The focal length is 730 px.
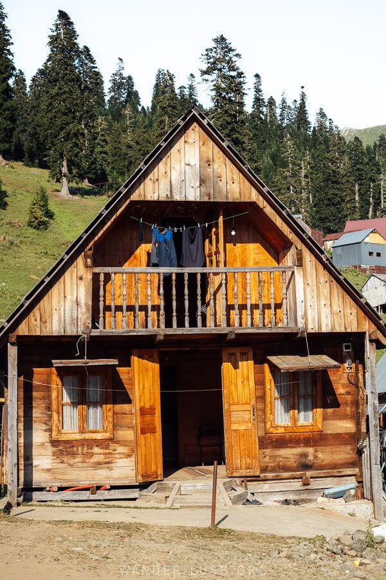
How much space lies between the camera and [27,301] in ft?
53.7

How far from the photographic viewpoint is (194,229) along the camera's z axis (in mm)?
19094

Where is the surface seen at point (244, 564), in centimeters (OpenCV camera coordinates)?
(79, 423, 1122)

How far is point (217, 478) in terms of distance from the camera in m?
17.8

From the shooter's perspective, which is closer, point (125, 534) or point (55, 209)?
point (125, 534)

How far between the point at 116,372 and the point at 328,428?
220 inches

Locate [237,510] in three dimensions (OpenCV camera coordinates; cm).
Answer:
(97, 479, 1577)

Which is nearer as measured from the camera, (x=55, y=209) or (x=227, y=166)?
(x=227, y=166)

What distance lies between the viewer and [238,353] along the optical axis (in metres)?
18.1

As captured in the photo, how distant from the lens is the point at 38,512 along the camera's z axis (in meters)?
15.5

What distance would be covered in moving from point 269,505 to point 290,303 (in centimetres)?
490

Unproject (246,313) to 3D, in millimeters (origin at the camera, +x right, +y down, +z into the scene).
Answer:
(1333, 583, 18016)

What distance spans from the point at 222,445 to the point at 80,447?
521cm

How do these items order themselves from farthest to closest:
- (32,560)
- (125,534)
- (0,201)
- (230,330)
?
1. (0,201)
2. (230,330)
3. (125,534)
4. (32,560)

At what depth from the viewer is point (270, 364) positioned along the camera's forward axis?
18266mm

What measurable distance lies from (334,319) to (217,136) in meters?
5.37

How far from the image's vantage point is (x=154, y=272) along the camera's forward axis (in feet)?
56.2

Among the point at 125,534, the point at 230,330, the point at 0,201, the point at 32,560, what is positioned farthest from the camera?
the point at 0,201

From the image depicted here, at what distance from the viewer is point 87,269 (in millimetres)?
16891

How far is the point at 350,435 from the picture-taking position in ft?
61.0

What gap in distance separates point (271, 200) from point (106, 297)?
15.6ft

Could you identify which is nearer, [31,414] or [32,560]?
[32,560]

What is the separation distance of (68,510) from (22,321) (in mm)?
4309
